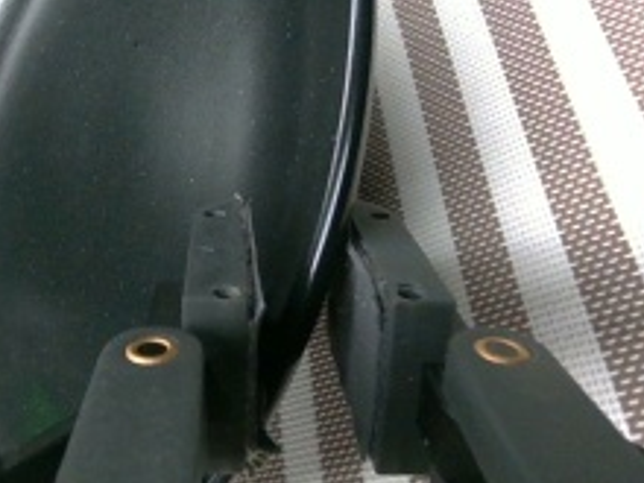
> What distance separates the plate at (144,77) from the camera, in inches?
7.0
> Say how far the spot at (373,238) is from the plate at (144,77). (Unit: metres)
0.116
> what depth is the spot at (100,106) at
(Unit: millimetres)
189
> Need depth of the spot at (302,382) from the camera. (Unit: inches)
6.9
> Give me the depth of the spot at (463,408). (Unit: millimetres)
68
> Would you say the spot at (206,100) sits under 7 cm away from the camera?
No.
